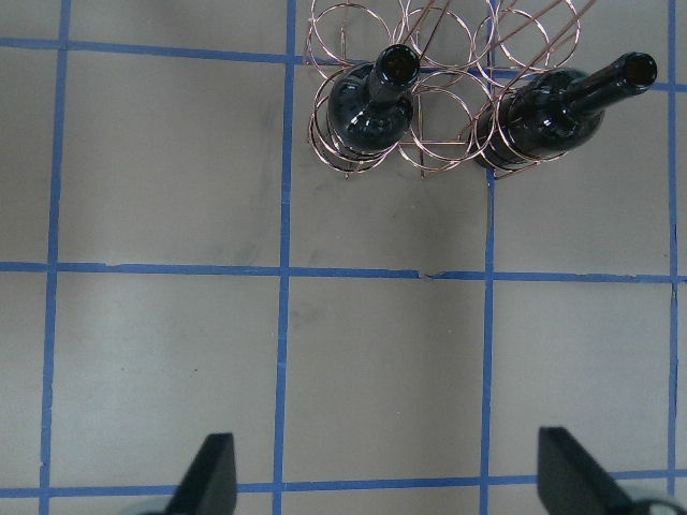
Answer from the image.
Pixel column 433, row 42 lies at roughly 0.576 m from the camera.
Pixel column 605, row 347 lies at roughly 0.593 m from the camera.
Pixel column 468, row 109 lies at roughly 0.572 m from the camera.
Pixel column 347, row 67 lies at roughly 0.560 m from the camera.
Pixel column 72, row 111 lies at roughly 0.527 m from the camera.
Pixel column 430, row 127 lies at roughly 0.571 m from the camera.
